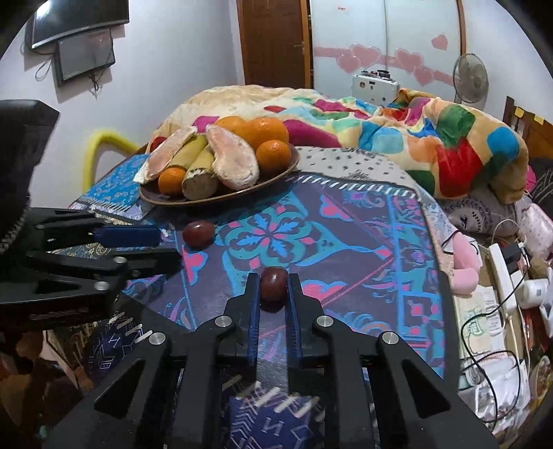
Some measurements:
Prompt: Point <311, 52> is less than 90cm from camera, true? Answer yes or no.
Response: No

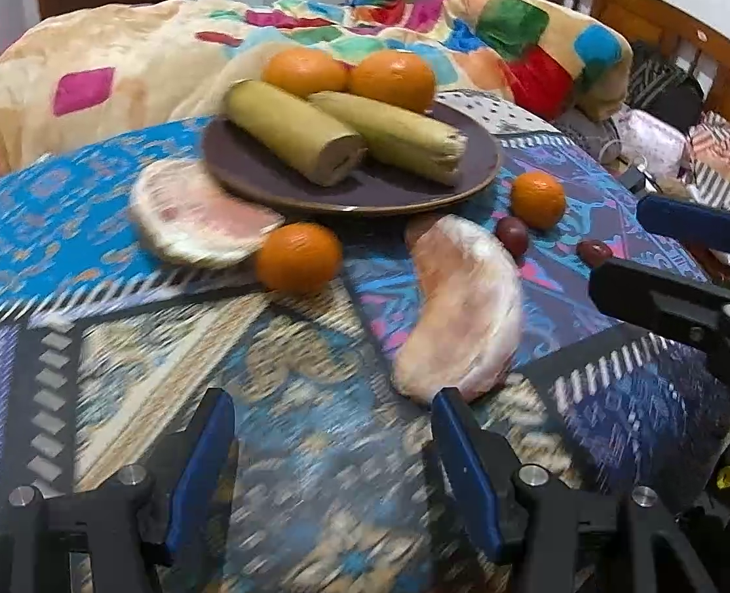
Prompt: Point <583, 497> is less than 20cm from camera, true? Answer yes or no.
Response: Yes

